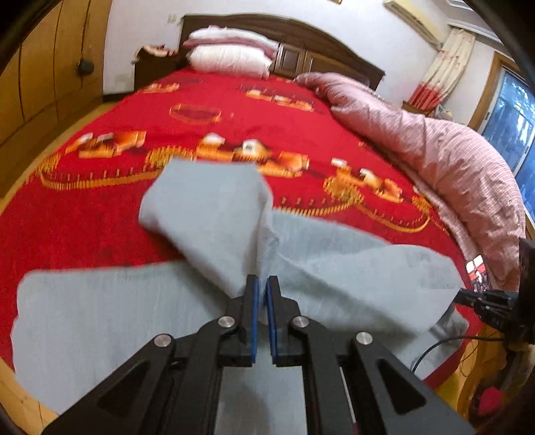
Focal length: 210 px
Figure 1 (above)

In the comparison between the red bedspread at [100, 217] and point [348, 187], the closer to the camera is the red bedspread at [100, 217].
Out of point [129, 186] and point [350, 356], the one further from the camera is point [129, 186].
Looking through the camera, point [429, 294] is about 20.1 centimeters away.
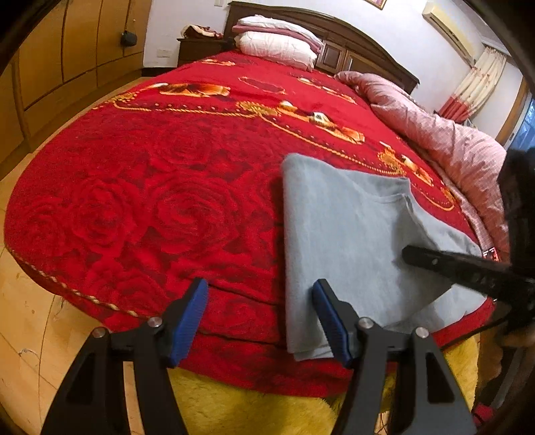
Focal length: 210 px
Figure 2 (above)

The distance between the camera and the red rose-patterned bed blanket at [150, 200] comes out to 15.8 centimeters.
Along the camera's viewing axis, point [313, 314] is 12.1 centimeters out.
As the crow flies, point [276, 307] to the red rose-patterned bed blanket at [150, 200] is 13.4 centimeters.
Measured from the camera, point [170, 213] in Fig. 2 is 15.7 centimeters away.
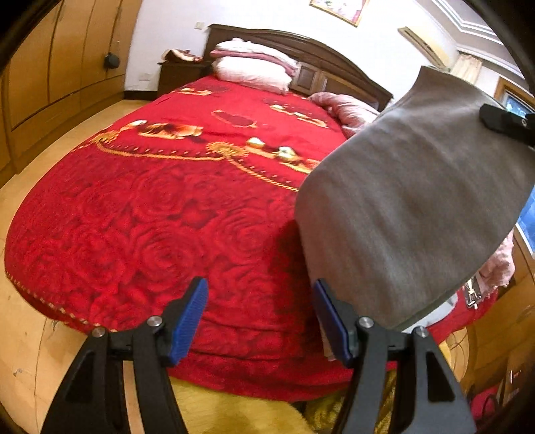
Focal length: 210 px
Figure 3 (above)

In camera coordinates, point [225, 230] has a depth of 24.4 centimeters.
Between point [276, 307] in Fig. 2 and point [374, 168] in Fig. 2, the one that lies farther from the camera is point [374, 168] in Fig. 2.
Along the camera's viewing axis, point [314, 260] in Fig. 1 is 20.3 centimeters out.
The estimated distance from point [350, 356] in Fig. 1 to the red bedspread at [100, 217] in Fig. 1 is 26.4 centimeters.
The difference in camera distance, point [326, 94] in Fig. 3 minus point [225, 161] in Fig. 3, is 95.5 centimeters.
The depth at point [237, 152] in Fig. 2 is 22.2 centimeters.
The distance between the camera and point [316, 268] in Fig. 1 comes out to 19.6 centimeters.
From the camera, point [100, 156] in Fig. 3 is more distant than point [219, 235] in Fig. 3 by 3.8 centimeters.
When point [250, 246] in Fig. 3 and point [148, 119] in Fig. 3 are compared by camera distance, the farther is point [148, 119] in Fig. 3.
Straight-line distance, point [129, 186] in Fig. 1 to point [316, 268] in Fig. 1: 25.5 centimeters.
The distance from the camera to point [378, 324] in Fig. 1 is 16.2 centimeters.
